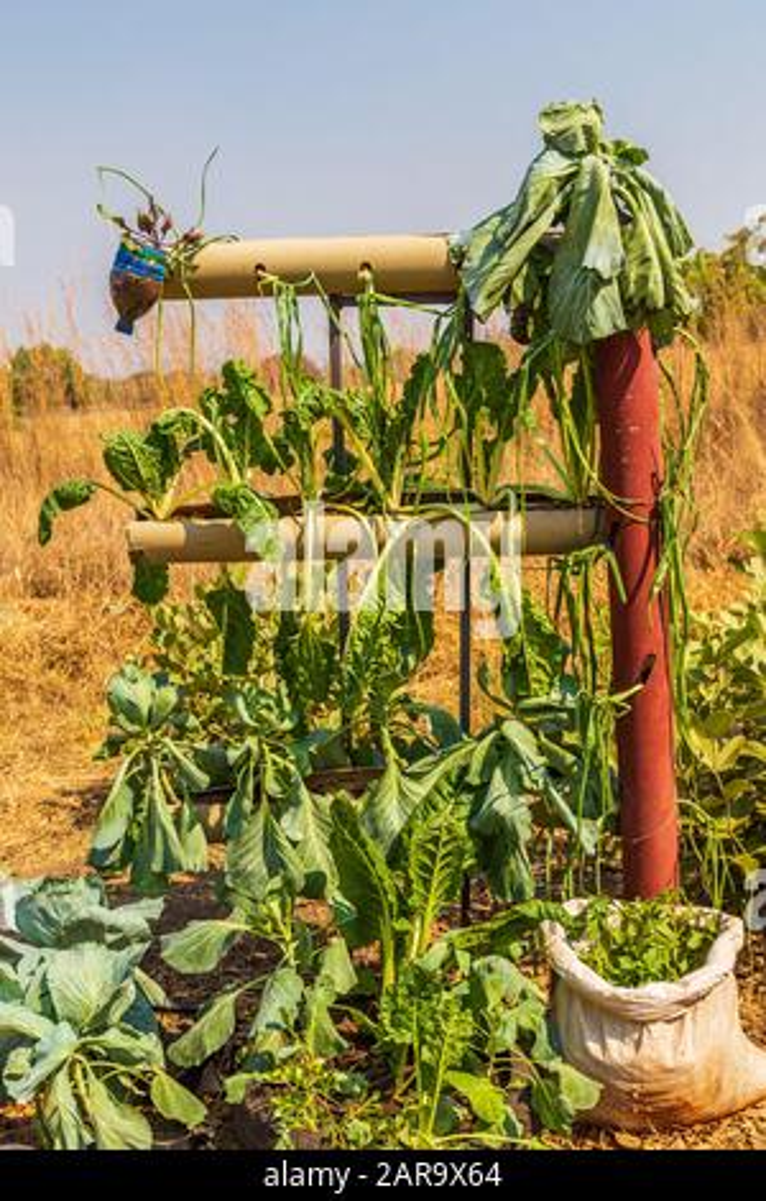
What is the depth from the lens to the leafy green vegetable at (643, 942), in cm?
238.1
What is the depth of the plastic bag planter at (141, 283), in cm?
250.8
